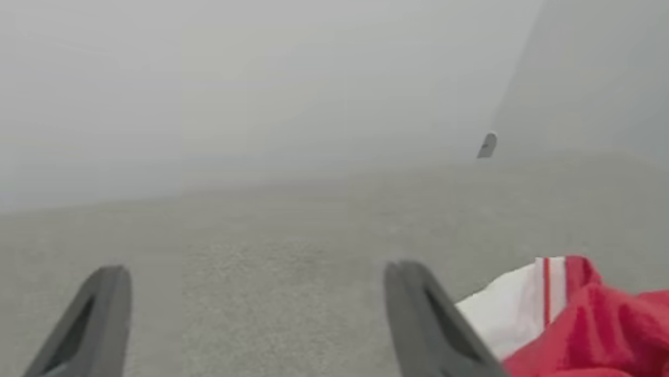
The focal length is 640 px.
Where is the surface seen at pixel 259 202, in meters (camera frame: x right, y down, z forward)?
(-0.058, 0.011, 0.484)

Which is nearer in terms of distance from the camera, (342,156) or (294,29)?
(294,29)

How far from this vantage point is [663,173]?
73.3 centimetres

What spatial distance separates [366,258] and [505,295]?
9.8cm

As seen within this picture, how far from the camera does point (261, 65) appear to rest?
2.090 feet

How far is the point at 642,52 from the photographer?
1.099 meters

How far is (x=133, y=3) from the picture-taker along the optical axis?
53.3 cm

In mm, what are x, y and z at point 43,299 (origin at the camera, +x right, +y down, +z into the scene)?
(-165, 63, 341)

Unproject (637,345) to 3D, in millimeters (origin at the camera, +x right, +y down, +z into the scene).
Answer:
(140, 73, 304)

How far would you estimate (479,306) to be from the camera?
0.385 m

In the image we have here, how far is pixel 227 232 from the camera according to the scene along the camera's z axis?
43.8 centimetres

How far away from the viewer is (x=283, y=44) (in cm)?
63.7

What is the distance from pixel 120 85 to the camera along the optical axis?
564 mm

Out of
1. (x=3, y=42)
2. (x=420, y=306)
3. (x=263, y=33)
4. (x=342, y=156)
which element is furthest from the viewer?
(x=342, y=156)

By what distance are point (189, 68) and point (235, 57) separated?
48 millimetres

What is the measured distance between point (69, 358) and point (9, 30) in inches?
19.14

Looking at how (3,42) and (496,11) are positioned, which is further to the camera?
(496,11)

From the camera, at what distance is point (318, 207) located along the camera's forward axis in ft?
1.618

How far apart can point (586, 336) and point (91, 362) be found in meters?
0.275

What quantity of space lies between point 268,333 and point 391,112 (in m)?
0.459

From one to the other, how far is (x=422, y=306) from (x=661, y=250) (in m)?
0.531

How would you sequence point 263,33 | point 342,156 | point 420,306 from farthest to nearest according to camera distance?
point 342,156 → point 263,33 → point 420,306
